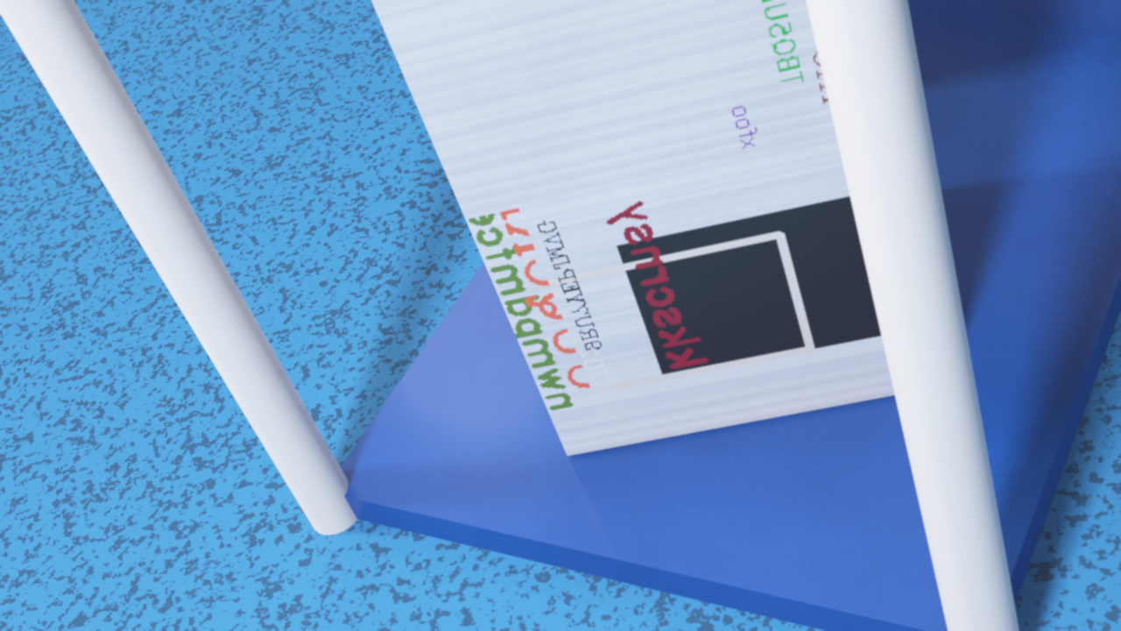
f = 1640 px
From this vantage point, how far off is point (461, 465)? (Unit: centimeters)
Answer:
Close to 36.4 centimetres.
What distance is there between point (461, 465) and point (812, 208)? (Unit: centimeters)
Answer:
Roughly 10.4 centimetres.
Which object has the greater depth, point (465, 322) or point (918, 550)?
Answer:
The farther one is point (465, 322).
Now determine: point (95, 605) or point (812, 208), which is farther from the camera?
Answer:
The more distant is point (95, 605).
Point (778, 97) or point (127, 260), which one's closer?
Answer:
Closer: point (778, 97)
